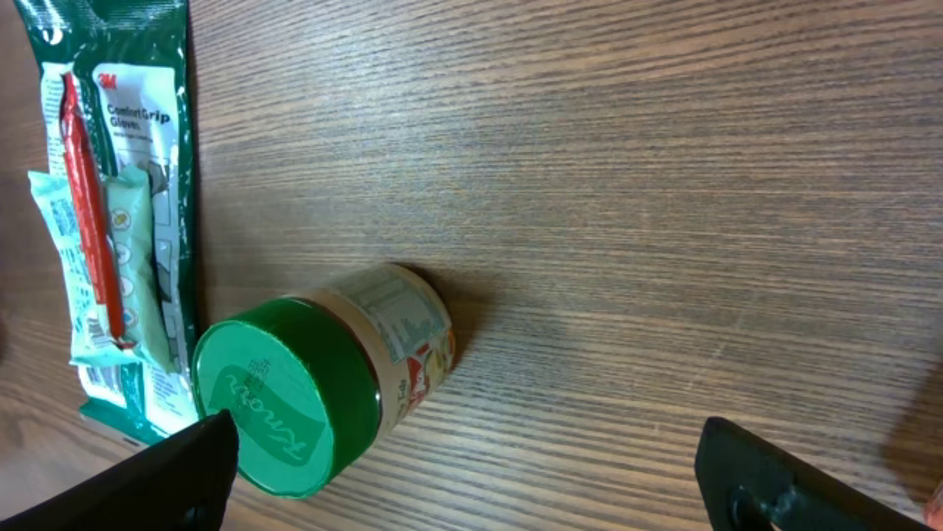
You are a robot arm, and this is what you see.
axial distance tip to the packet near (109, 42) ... 22.1 centimetres
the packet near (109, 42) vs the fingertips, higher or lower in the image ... higher
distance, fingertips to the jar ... 6.9 centimetres
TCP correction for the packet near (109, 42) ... 20.2 centimetres to the left, then 7.5 centimetres up
